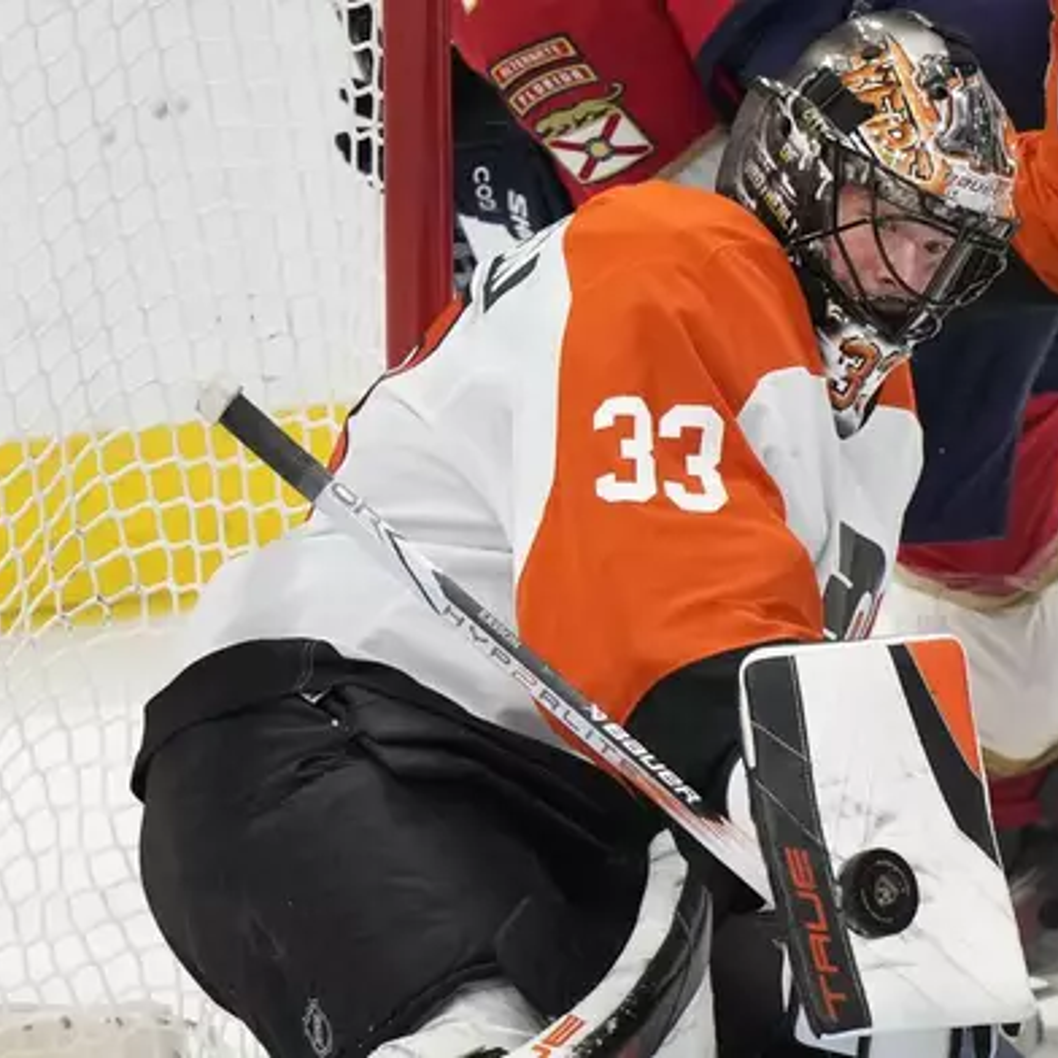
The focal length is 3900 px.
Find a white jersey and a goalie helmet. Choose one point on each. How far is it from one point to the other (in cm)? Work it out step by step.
White jersey: at (600, 468), depth ≈ 338.7 cm
Goalie helmet: at (881, 190), depth ≈ 361.4 cm
Offset in the image plane ≈ 36.1 cm
Depth offset = 361.4 - 338.7 = 22.7 cm
Straight-line distance = sqrt(offset in the image plane^2 + depth offset^2) = sqrt(36.1^2 + 22.7^2) = 42.6 cm
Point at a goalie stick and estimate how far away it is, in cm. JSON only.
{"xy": [484, 632], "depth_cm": 342.0}
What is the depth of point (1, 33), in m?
4.255
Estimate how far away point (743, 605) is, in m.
3.339
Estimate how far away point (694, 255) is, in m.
3.545
